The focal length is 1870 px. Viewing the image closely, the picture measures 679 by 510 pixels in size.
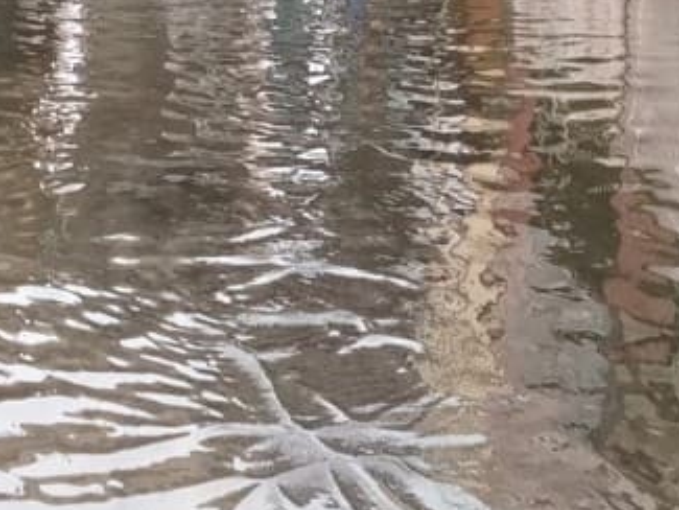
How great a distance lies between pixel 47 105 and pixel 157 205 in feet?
7.61

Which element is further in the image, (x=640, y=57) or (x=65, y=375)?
(x=640, y=57)

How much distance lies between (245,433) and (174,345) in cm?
75

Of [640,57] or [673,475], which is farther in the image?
[640,57]

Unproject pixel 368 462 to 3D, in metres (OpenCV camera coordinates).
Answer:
(0.07, 0.53, 4.80)

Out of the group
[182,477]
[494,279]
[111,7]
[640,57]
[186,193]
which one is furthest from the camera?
[111,7]

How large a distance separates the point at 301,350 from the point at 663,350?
109 centimetres

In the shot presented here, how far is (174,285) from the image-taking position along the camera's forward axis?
6328 millimetres

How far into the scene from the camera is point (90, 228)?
23.2ft

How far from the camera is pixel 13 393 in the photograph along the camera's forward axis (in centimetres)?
526

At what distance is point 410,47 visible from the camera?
1153cm

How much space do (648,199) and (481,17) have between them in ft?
17.8

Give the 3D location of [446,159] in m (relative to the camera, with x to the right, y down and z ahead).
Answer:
(0.47, -0.42, 8.34)

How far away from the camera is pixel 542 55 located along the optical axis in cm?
1123

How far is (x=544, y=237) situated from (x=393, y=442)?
2.25 metres

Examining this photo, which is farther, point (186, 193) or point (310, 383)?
point (186, 193)

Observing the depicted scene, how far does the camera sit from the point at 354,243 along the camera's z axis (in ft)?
22.6

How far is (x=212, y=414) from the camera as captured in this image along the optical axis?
5.12 meters

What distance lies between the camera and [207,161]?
8.21 m

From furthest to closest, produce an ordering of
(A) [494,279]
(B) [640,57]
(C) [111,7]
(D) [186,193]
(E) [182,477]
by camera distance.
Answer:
(C) [111,7], (B) [640,57], (D) [186,193], (A) [494,279], (E) [182,477]

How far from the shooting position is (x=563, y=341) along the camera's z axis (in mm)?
5797

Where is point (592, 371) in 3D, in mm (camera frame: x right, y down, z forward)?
(737, 338, 5533)

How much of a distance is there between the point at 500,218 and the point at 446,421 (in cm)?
232
